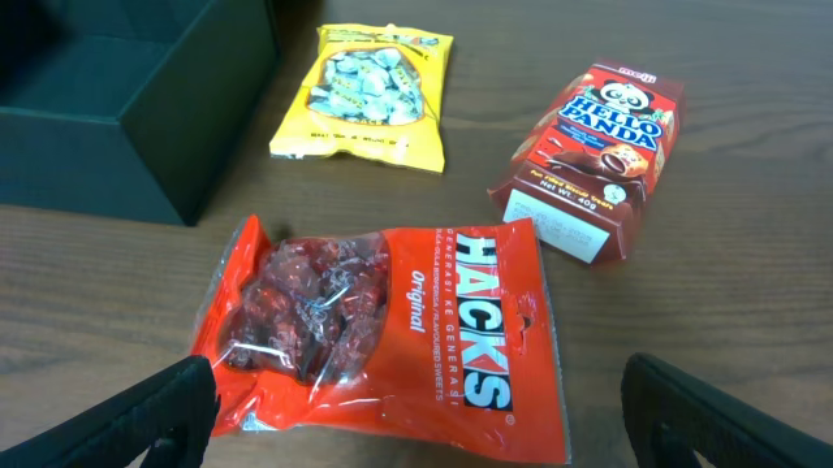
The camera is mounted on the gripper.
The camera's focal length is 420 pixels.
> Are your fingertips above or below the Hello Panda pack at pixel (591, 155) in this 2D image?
Below
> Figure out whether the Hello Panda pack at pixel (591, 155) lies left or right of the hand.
Right
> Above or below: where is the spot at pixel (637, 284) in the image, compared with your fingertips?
Above
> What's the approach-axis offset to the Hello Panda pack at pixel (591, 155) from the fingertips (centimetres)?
~15.8 cm
